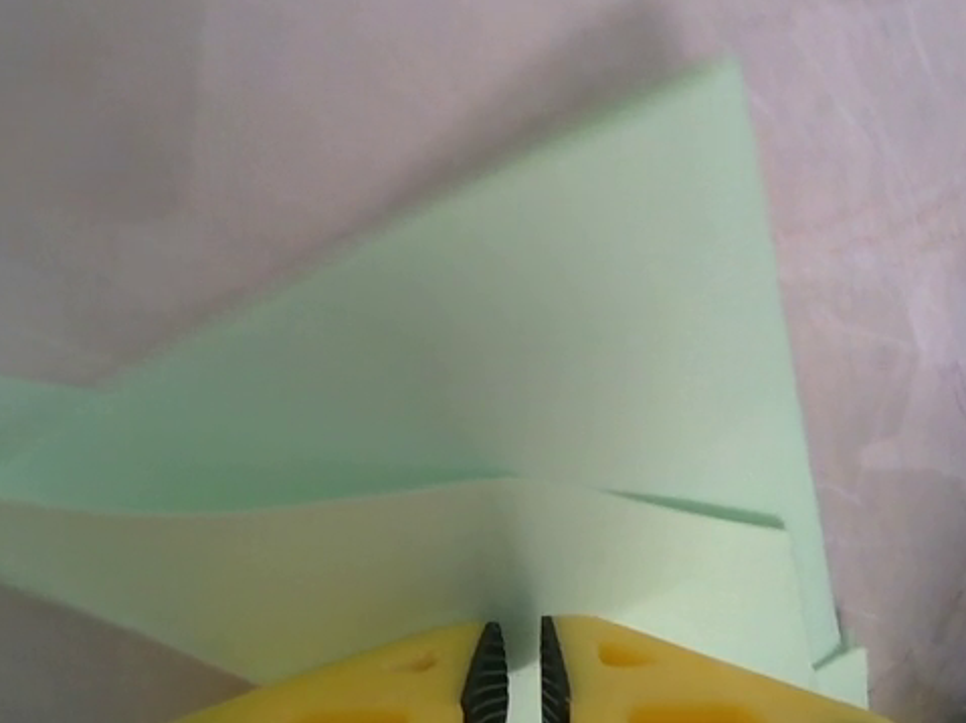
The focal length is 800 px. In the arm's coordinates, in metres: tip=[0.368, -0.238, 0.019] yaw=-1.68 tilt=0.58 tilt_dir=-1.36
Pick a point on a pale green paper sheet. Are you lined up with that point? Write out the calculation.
Pale green paper sheet: pixel (568, 322)
Going straight down, the gripper lands at: (511, 653)
Gap right in the image ≈ 0.006 m
Gap up in the image ≈ 0.040 m
Image right, in the arm's axes = (cos(yaw), sin(yaw)) = (cos(-1.68), sin(-1.68)) = (-0.109, -0.994)
Image up, in the arm's axes = (-sin(yaw), cos(yaw)) = (0.994, -0.109)
Move = gap right * image right + gap up * image up = 0.006 * (-0.109, -0.994) + 0.040 * (0.994, -0.109) = (0.039, -0.010) m
Goal = tip + move = (0.368, -0.238) + (0.039, -0.010) = (0.407, -0.248) m
Distance to move = sqrt(0.039^2 + (-0.010)^2) = 0.040 m
Lined up (within 0.02 m)? 0.040 >= 0.02, so no
